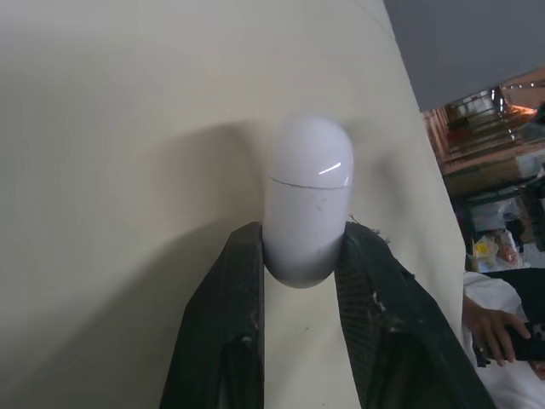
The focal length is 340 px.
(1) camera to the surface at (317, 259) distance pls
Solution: Roughly 81 mm.
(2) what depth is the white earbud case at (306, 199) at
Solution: Roughly 76 mm.
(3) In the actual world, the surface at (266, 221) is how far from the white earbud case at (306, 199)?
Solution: Roughly 13 mm.
